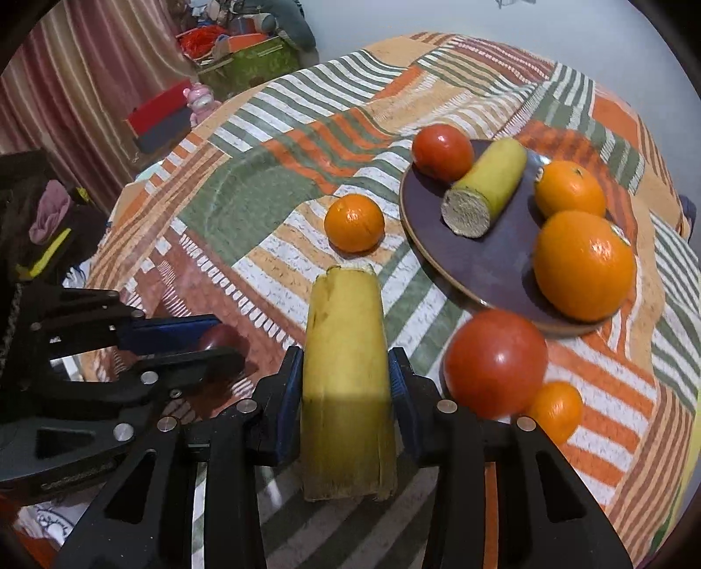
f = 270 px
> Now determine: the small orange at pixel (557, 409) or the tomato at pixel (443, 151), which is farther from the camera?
The tomato
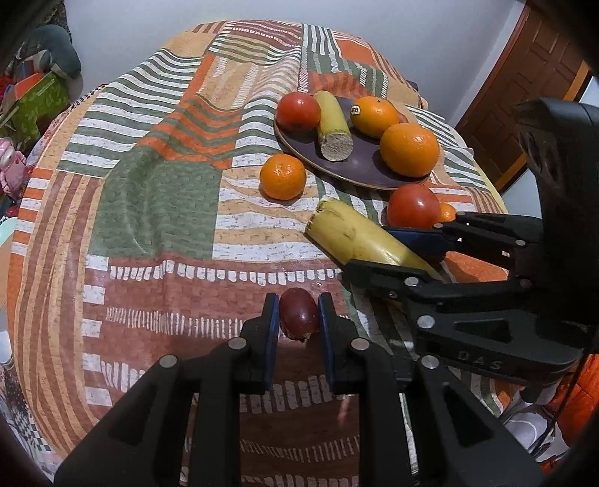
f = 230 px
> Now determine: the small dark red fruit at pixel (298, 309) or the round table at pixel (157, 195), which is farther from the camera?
The round table
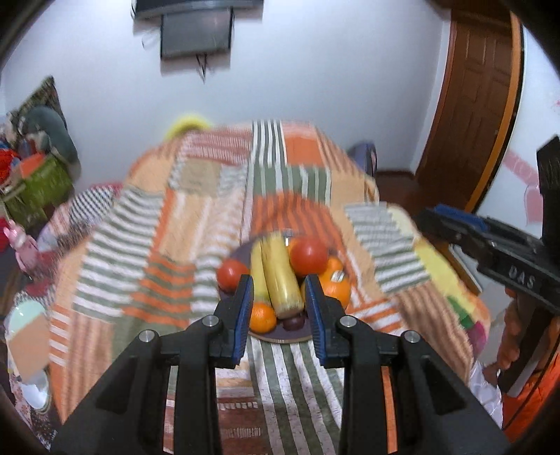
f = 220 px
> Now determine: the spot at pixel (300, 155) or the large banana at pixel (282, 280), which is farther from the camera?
The spot at pixel (300, 155)
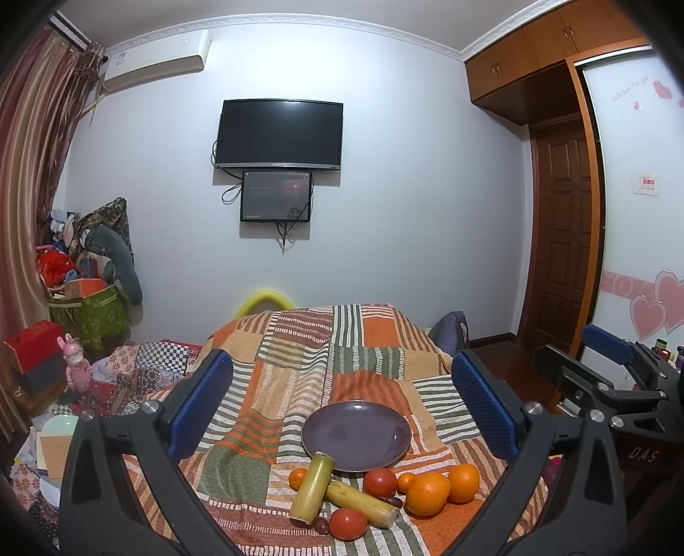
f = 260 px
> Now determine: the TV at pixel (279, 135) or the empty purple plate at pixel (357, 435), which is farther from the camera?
The TV
